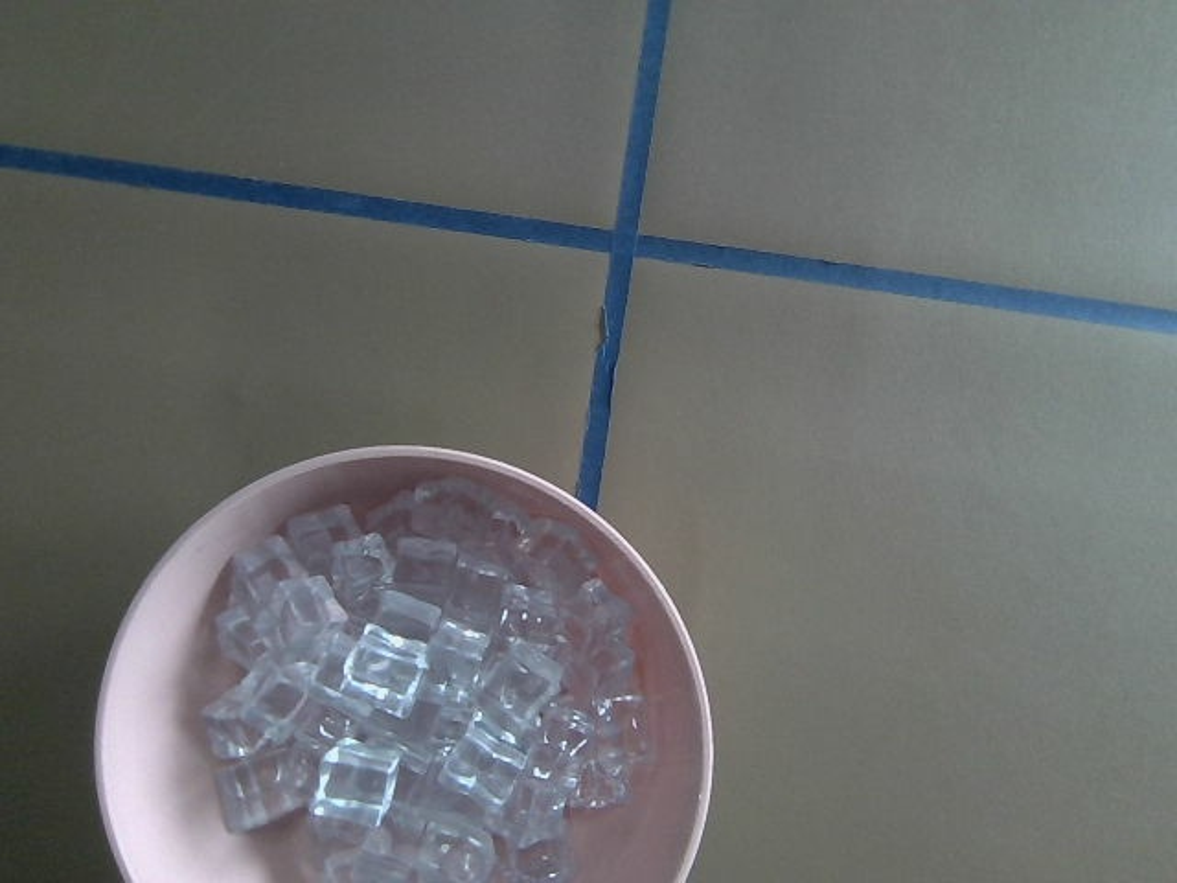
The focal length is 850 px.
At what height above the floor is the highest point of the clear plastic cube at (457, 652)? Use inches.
2.4
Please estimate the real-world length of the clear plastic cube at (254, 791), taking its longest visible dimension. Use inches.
1.5
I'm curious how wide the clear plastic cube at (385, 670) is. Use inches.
1.1
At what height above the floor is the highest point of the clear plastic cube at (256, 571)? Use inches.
2.4
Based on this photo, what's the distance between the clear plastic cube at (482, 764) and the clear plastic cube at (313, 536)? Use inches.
4.2
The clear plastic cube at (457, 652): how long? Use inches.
1.1
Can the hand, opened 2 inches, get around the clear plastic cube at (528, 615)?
yep
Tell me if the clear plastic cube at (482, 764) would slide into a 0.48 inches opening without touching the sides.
nope
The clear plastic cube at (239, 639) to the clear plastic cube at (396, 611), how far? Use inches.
2.4
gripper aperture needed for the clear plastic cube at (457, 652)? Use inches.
0.7
